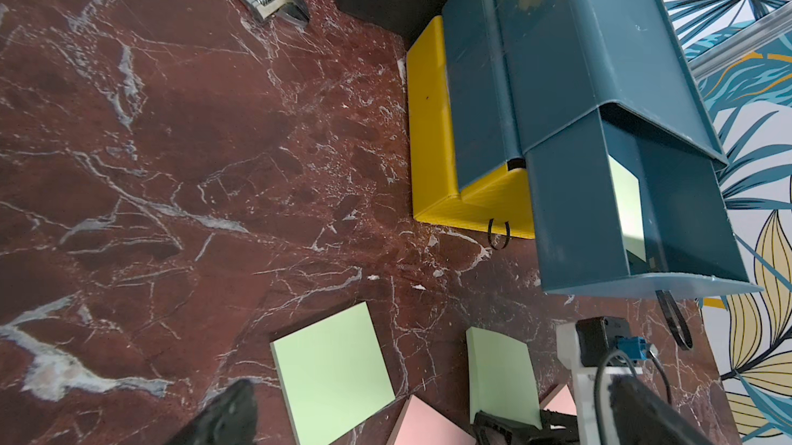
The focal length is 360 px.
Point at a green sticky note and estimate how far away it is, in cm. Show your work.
Location: (333, 373)
Edges: (284, 396), (385, 365)
Size in pixels = sqrt((385 - 284)^2 + (396 - 365)^2) = 106 px
True size: about 7.9 cm
Distance from the camera = focal length * true size / size in pixels = 360 * 7.9 / 106 = 26.8 cm
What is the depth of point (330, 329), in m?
0.29
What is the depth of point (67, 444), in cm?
19.6
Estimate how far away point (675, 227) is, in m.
0.34
